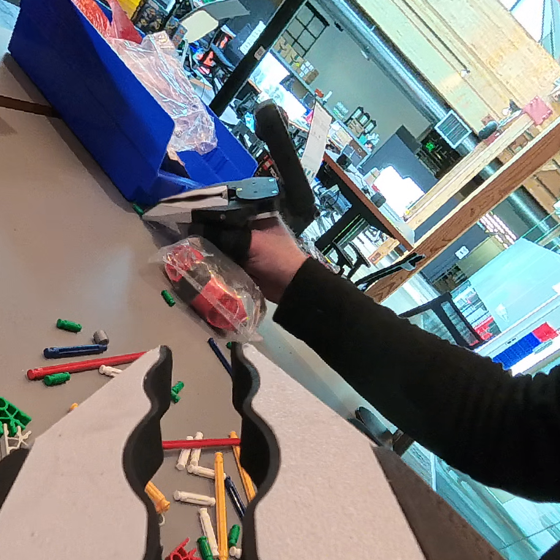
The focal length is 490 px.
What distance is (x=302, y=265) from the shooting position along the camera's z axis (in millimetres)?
584

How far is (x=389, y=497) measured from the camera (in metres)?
0.08

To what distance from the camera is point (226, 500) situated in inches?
12.83

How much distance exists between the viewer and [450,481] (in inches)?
153.94

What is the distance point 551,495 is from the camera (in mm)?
539

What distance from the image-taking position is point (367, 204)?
116.54 inches

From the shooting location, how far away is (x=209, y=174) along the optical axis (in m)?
0.77

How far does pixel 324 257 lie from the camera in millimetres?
3195
